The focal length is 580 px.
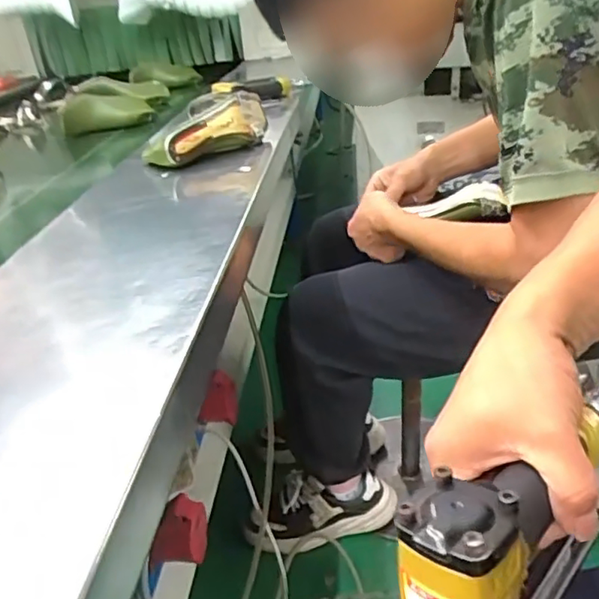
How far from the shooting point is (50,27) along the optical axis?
6.121 feet

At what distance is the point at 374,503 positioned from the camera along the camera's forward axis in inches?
43.68

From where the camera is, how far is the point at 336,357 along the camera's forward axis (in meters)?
0.851

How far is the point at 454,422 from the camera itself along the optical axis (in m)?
0.320

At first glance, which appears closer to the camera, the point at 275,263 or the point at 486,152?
the point at 486,152

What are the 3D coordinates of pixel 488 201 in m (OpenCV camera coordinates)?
(0.293, -0.152, 0.903)

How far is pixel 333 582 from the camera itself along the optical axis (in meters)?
1.075

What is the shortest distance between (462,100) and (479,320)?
3.616 ft

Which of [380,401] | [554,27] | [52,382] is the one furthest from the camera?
[380,401]

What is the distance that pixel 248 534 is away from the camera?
110.6 cm

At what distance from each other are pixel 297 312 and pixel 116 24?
1.358 meters

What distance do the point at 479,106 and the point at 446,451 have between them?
1611mm

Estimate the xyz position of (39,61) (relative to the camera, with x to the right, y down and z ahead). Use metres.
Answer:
(-0.913, -0.834, 2.045)

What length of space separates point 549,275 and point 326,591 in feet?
3.016

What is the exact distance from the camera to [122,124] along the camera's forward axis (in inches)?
55.93

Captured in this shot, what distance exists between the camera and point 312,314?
2.668 feet

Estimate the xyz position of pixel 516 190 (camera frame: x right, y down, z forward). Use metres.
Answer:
(0.210, -0.106, 0.566)

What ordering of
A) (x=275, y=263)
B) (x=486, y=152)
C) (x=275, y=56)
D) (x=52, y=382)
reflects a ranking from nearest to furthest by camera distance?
(x=52, y=382) → (x=486, y=152) → (x=275, y=56) → (x=275, y=263)

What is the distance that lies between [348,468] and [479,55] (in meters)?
0.683

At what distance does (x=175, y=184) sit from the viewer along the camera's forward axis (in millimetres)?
862

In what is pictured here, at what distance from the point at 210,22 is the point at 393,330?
150.0 cm

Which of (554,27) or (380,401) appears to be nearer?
(554,27)

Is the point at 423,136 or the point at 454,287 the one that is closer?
the point at 454,287
